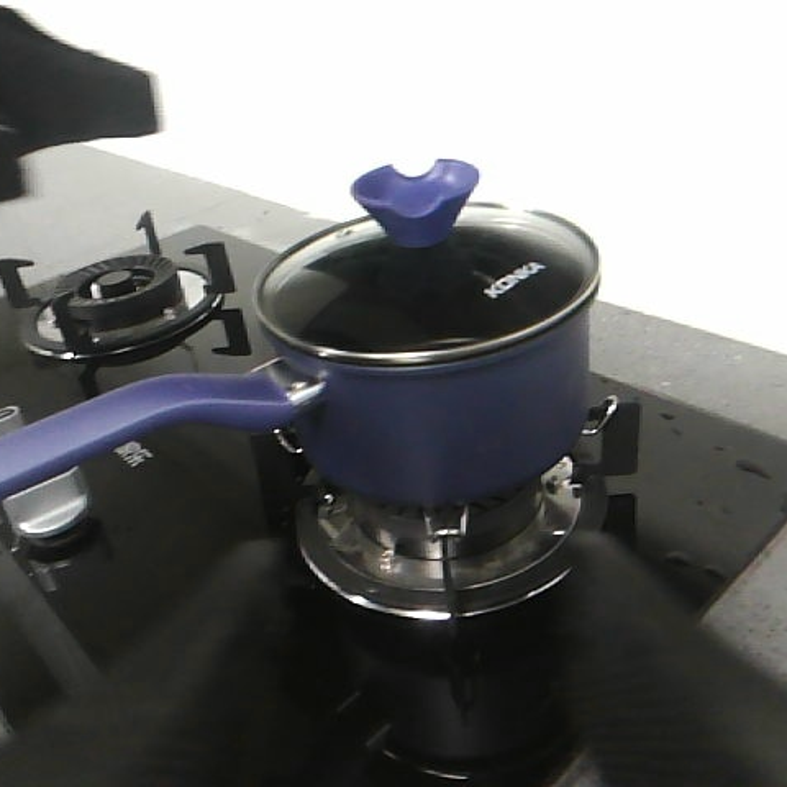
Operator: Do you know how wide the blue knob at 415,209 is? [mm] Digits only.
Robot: 47
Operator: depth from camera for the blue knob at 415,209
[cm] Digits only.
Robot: 37.7
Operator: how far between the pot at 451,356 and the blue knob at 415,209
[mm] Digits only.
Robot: 86
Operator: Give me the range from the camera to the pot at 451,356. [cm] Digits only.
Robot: 33.0
